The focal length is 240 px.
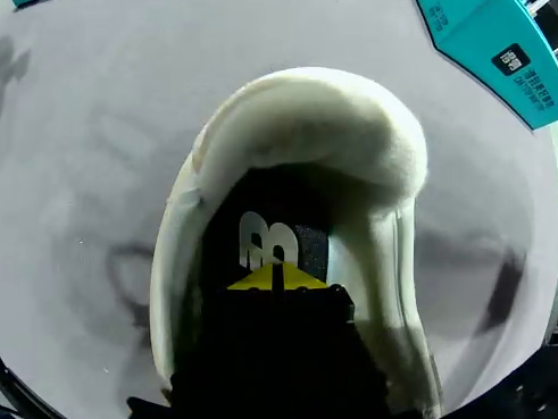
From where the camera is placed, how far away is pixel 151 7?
0.457ft

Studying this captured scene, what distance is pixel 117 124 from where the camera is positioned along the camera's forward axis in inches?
5.18

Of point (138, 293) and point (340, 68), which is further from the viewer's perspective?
point (340, 68)

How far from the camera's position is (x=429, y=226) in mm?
174

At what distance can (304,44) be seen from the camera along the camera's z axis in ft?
0.541

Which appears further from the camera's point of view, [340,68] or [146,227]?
[340,68]

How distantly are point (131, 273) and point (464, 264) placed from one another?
0.913 ft

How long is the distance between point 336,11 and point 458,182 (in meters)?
0.211

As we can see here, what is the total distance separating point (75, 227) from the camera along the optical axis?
0.121m

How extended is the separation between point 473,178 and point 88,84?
0.372 meters

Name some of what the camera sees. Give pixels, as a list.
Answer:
- black insole (308,245)

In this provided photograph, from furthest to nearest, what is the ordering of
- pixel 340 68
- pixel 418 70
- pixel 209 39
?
pixel 418 70, pixel 340 68, pixel 209 39

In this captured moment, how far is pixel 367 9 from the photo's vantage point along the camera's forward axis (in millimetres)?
188

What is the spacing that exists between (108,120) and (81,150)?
3.0 centimetres

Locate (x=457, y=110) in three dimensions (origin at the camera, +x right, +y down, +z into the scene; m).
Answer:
(0.203, -0.103, 0.199)

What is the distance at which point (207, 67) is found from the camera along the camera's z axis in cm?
14.7

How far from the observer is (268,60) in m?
0.157

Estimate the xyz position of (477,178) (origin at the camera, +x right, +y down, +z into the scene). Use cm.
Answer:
(21.8, -2.4, 19.6)
